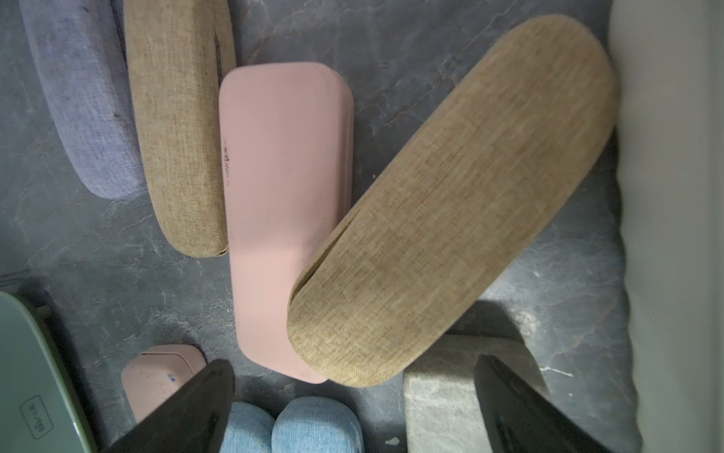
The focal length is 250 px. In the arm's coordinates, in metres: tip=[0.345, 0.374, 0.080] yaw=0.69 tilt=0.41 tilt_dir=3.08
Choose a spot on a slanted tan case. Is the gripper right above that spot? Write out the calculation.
Slanted tan case: pixel (450, 204)
Where the gripper would land: (363, 354)
Gap right in the image ≈ 0.030 m
Gap up in the image ≈ 0.058 m
Image right, in the arm's axes = (cos(yaw), sin(yaw)) = (cos(0.69), sin(0.69)) = (0.771, 0.637)
Image up, in the arm's axes = (-sin(yaw), cos(yaw)) = (-0.637, 0.771)
Move = gap right × image right + gap up × image up = 0.030 × (0.771, 0.637) + 0.058 × (-0.637, 0.771) = (-0.014, 0.064) m
Goal = tip + move = (0.345, 0.374) + (-0.014, 0.064) = (0.331, 0.438) m
Length of the move = √((-0.014)² + 0.064²) = 0.066 m
Lined up (within 0.02 m)? 0.066 ≥ 0.02, so no
